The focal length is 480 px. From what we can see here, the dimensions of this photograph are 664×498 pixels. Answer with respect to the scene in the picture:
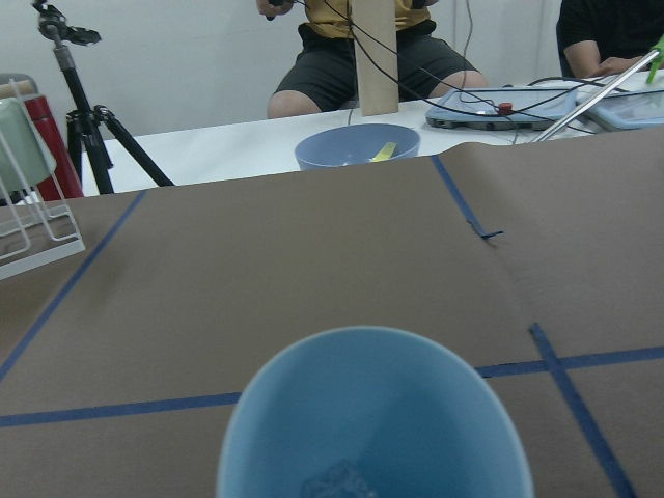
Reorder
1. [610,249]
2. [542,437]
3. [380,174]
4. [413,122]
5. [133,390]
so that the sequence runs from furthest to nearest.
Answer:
1. [413,122]
2. [380,174]
3. [610,249]
4. [133,390]
5. [542,437]

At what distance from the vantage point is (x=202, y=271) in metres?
0.468

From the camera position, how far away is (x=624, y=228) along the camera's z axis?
44.3cm

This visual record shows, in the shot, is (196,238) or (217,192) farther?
(217,192)

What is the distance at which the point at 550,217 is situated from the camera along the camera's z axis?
1.560ft

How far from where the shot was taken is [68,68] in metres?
0.734

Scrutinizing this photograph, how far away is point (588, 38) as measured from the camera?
162.6 centimetres

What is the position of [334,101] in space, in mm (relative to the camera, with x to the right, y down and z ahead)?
(6, -439, 1408)

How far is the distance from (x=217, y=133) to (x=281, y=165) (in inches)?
13.90

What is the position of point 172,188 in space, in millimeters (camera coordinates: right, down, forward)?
(-220, -87, 665)

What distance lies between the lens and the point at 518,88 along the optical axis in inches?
44.94

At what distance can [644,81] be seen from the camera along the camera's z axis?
3.793 ft

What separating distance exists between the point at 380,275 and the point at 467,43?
7.376 feet

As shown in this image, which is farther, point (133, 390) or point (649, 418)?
point (133, 390)

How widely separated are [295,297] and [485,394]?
0.245 metres

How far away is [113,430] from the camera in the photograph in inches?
12.29

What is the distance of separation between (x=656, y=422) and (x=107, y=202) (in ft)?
2.088

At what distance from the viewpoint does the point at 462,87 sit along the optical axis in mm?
1247

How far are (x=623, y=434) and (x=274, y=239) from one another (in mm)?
346

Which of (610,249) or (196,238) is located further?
(196,238)

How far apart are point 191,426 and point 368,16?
104.4cm

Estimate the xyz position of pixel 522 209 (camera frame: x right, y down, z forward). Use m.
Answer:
(0.195, -0.044, 0.496)

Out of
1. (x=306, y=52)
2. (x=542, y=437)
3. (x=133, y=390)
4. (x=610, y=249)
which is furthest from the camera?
(x=306, y=52)
